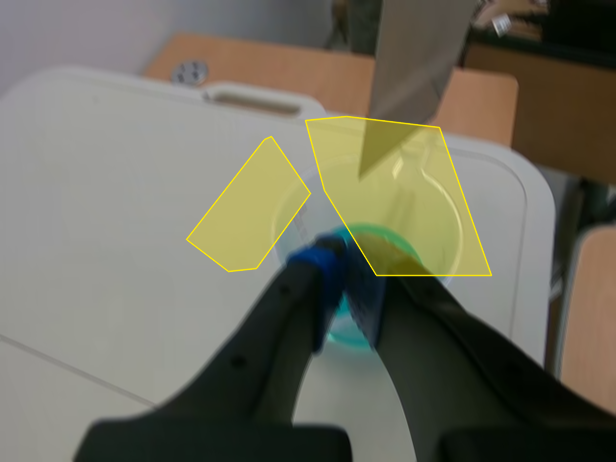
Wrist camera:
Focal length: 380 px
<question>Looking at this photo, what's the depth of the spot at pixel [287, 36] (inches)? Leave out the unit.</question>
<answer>49.9</answer>
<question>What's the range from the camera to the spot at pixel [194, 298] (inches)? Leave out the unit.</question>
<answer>10.9</answer>
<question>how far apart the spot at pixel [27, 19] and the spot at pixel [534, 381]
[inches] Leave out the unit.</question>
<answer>27.8</answer>
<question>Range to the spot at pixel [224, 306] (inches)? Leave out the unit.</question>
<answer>10.7</answer>
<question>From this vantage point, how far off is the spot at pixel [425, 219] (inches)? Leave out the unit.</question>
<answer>8.7</answer>
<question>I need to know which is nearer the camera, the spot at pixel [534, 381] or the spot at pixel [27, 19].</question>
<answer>spot at pixel [534, 381]</answer>
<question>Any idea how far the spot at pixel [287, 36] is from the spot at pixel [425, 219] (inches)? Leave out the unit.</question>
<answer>49.3</answer>
